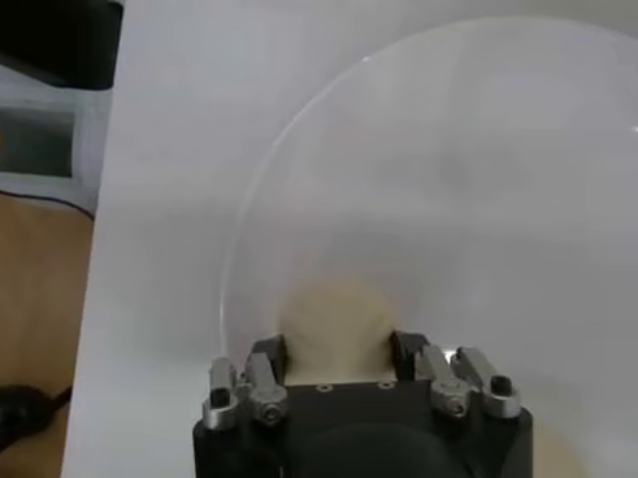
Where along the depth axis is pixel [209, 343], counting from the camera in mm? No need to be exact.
249

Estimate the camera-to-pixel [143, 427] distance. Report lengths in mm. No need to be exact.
246

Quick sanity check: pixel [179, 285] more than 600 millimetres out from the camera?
nope

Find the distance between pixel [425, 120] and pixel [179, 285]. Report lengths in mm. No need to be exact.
171

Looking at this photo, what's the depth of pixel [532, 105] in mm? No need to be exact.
242

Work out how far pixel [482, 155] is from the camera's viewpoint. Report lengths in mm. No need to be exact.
245

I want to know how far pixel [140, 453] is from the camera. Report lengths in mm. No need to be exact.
245

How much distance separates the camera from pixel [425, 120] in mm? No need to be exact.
243

